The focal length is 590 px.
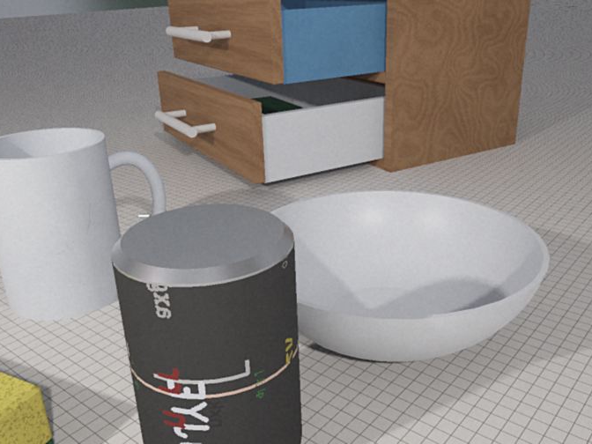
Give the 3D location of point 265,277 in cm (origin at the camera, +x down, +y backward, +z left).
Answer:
(2.1, -22.1, 1.1)

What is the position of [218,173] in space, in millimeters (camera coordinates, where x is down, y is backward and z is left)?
(-55, -680, 89)

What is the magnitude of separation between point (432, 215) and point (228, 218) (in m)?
0.216

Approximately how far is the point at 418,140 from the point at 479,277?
30.7 cm

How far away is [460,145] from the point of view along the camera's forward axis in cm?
70.4

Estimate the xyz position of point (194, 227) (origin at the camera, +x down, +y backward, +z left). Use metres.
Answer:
(0.002, -0.247, 0.042)

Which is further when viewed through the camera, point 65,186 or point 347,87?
point 347,87

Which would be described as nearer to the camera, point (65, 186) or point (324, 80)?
point (65, 186)

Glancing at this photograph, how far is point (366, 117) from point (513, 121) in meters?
0.214

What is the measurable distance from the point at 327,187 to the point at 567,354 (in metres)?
0.331

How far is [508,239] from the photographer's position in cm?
38.1

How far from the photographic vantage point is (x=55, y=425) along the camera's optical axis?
0.300m

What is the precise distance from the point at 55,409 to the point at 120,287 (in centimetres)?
12.5

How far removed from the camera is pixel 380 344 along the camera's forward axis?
11.38 inches

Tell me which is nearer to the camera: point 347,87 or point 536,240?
point 536,240

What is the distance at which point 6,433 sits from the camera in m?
0.257

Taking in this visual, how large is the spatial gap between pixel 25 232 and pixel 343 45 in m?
0.368

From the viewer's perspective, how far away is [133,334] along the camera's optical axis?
0.231m

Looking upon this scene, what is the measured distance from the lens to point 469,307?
375 millimetres

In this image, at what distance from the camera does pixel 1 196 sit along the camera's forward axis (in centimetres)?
36.3

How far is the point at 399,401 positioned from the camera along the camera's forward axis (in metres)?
0.307
